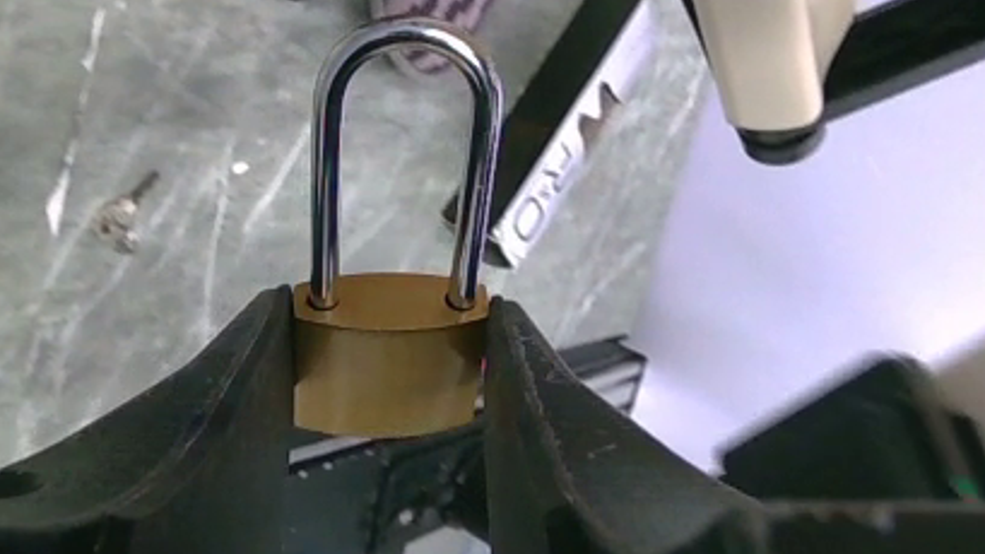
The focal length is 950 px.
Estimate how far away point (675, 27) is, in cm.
72.4
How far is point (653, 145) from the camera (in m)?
0.766
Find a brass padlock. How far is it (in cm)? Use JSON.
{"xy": [386, 340], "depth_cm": 14.3}
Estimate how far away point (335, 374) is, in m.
0.143
